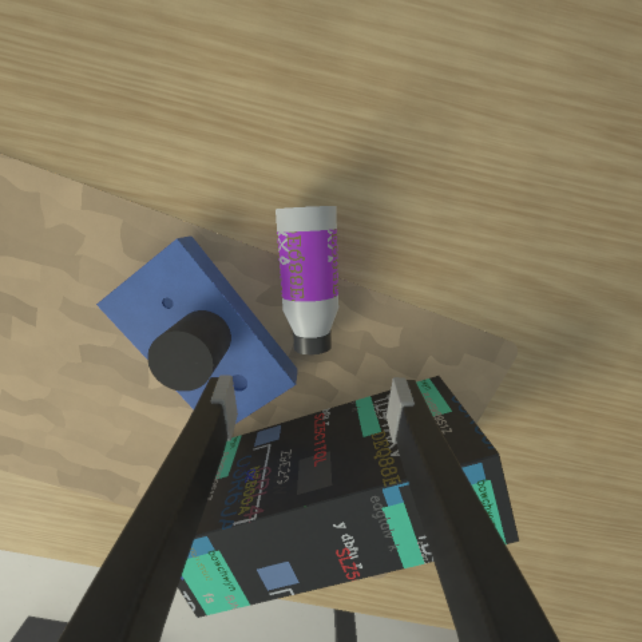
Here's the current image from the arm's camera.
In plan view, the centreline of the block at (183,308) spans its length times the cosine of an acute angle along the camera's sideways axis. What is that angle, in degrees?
55 degrees
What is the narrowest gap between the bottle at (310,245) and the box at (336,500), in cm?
6.4cm
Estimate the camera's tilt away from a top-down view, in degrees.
17 degrees
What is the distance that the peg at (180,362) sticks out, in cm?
4.8cm
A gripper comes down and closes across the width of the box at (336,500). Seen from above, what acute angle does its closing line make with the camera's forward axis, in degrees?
19 degrees
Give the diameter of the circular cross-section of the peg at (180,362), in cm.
4.1cm
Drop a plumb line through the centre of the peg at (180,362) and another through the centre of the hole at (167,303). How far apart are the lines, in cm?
3.6cm
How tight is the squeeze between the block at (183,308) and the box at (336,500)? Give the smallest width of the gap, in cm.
2.3cm
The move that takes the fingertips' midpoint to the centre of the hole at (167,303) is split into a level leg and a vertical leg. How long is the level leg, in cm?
10.9cm
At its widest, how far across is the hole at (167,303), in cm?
0.8cm
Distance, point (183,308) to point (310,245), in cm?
10.6cm
